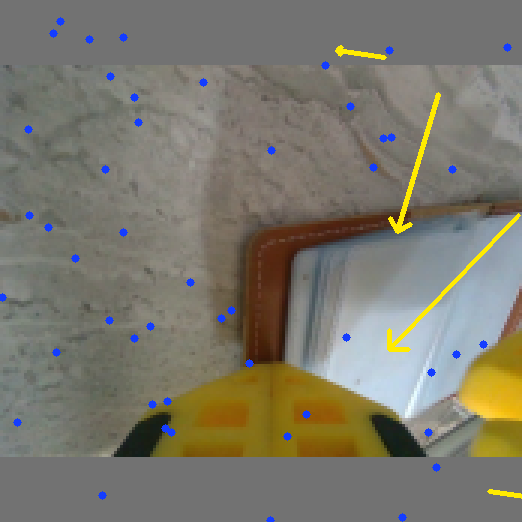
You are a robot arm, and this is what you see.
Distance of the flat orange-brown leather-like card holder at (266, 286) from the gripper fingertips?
0.031 metres.

